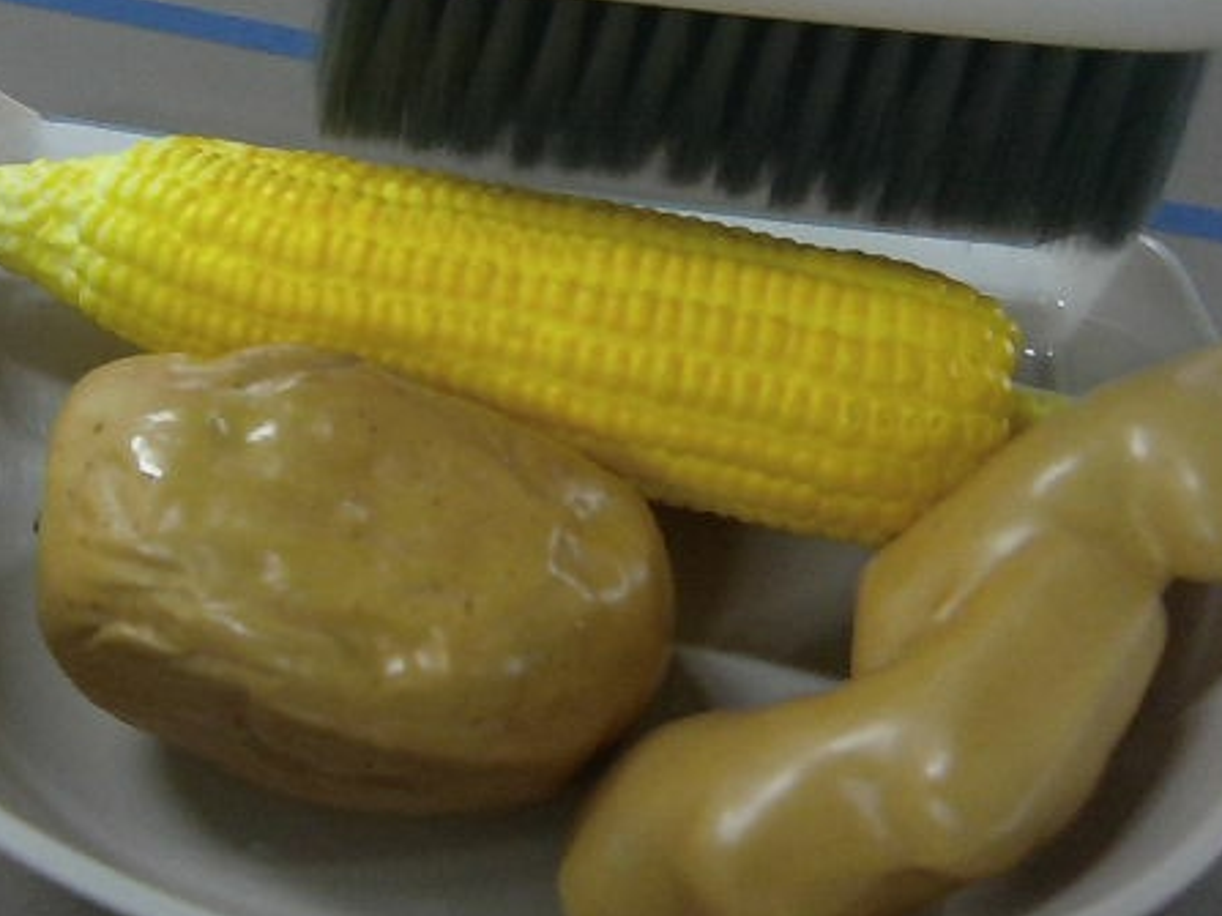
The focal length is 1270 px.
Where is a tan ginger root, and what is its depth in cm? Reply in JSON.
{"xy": [772, 835], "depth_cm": 14.9}
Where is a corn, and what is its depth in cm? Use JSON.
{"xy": [766, 378], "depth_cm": 18.7}
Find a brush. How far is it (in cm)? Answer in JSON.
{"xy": [922, 102], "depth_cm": 18.5}
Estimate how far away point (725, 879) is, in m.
0.149
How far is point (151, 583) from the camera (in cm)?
15.8
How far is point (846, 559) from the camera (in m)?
0.222
